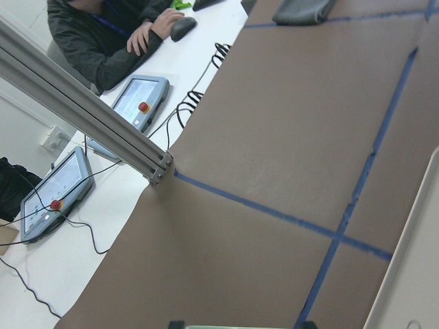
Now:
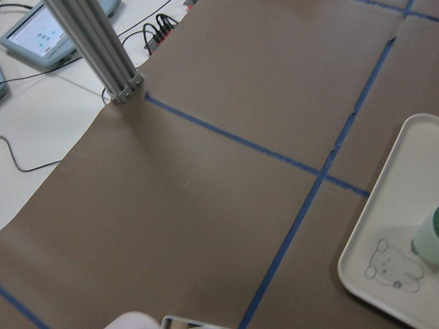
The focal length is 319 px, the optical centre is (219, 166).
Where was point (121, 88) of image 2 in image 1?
[153, 171]
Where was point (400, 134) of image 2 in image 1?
[429, 173]
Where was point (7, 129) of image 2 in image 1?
[92, 216]
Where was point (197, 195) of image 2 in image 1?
[214, 269]
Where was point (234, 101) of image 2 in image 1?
[248, 165]
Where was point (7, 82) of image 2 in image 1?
[93, 176]
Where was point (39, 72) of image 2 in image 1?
[114, 163]
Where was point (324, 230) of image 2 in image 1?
[344, 303]
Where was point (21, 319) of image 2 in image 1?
out of view
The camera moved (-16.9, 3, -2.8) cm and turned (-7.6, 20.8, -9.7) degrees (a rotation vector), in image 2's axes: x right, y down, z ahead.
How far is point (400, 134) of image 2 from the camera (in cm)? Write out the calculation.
Match in image 1: (429, 173)
Lens distortion: small
With the camera's turn undone = (429, 173) rotated by (7.6, -20.8, 9.7) degrees = (290, 154)
Disparity in x = 290 - 400 = -110 px
Pixels from centre = 290 - 219 = 71 px
Depth = (focal length · move right - pixels from centre · move ahead) / disparity = (319 · (-16.9) - 71 · (-2.8)) / (-110) = (-5391.1 - (-198.8)) / (-110) = -5192.3 / (-110) = 47.2 cm
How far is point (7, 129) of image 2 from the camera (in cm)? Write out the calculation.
Match in image 1: (92, 216)
Lens distortion: small
With the camera's turn undone = (92, 216) rotated by (7.6, -20.8, 9.7) degrees = (-76, 141)
Disparity in x = -76 - 7 = -83 px
Pixels from centre = -76 - 219 = -295 px
Depth = (focal length · move right - pixels from centre · move ahead) / disparity = (319 · (-16.9) - (-295) · (-2.8)) / (-83) = (-5391.1 - 826) / (-83) = -6217.1 / (-83) = 74.9 cm
